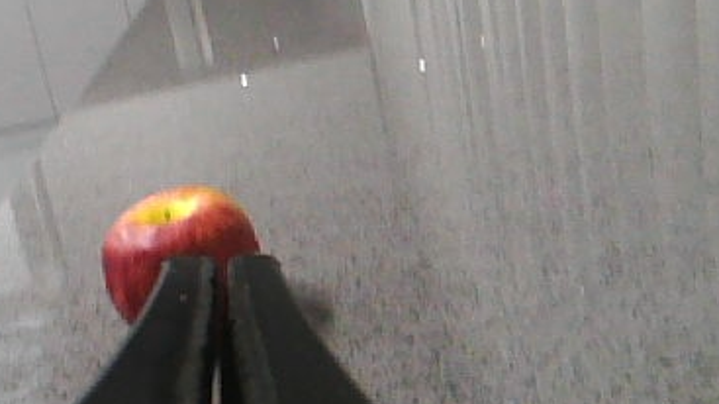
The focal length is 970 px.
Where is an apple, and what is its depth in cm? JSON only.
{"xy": [194, 218], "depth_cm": 42.3}
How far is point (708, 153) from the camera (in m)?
0.524
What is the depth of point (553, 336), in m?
0.387
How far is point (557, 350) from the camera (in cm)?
37.7
